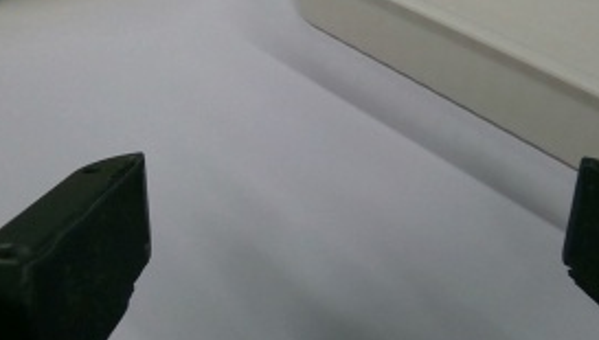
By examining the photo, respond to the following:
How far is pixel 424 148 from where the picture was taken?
154mm

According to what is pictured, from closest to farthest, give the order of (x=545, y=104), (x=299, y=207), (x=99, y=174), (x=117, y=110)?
(x=99, y=174)
(x=545, y=104)
(x=299, y=207)
(x=117, y=110)

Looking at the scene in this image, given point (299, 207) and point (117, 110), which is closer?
point (299, 207)

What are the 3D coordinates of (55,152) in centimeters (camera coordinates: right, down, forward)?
(-8.8, -0.6, 17.2)

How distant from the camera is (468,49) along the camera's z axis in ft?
0.432

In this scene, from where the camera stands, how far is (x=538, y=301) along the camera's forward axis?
0.424 feet

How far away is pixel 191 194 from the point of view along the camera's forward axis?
0.517ft

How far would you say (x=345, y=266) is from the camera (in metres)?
0.140

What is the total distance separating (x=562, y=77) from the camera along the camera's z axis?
11.6 centimetres

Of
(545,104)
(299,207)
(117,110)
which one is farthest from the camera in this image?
(117,110)

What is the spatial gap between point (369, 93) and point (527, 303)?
82 mm

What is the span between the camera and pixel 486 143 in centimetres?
15.2

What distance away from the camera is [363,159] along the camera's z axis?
0.155 metres

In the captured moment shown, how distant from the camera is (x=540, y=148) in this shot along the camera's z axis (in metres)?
0.148

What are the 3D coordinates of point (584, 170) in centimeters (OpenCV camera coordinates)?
(5.3, 0.0, 8.7)

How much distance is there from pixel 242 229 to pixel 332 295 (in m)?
0.034

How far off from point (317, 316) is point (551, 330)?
0.203 ft

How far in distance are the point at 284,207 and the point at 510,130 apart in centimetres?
7.6

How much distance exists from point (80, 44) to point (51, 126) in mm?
40

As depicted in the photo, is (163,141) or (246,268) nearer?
(246,268)

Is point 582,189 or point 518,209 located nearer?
point 582,189

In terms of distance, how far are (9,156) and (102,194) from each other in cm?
12.4

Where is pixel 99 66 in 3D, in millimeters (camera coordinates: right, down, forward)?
(-80, -41, 189)
